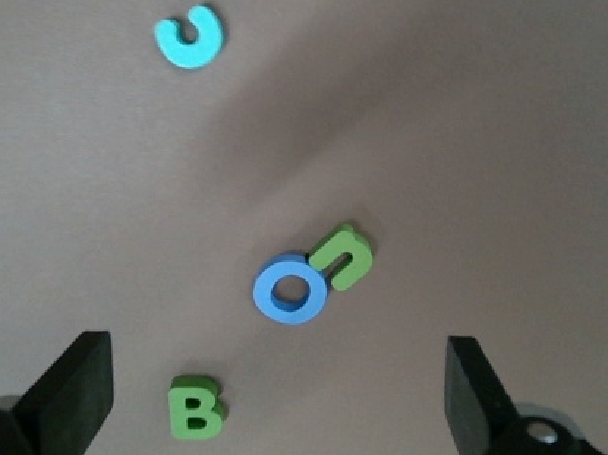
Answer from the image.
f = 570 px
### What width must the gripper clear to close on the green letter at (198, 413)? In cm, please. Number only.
2.7

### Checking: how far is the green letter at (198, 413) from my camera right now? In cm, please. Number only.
27.5

